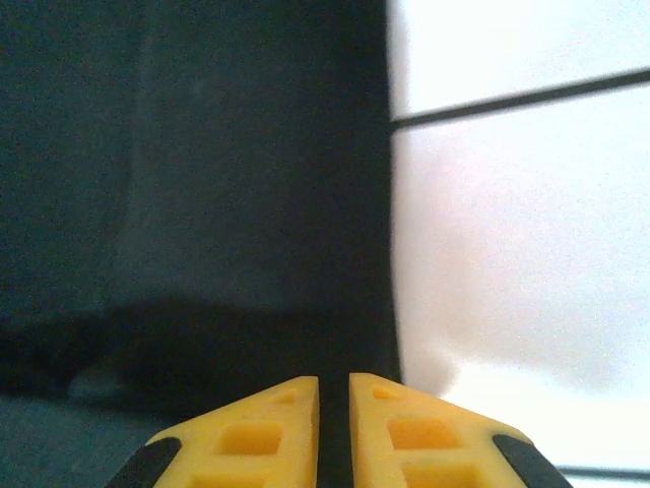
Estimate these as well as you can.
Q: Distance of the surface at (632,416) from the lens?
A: 101 mm.
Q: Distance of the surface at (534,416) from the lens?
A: 108 mm.
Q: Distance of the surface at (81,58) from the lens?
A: 150 mm.
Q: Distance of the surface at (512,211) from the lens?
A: 110 mm.
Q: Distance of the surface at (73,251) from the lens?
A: 145 mm.
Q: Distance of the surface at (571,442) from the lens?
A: 105 mm.
